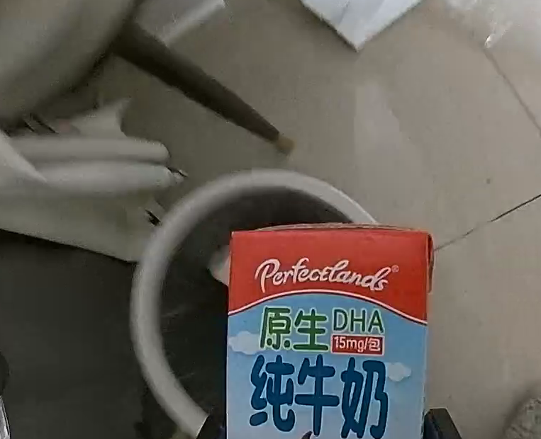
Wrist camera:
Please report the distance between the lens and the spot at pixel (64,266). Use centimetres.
51.4 centimetres
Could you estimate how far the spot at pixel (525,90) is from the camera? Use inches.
20.1 inches
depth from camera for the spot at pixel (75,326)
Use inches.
19.8 inches
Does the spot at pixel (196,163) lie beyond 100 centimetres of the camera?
no
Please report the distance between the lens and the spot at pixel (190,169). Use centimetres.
68.1 centimetres
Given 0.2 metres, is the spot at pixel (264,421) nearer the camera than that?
yes
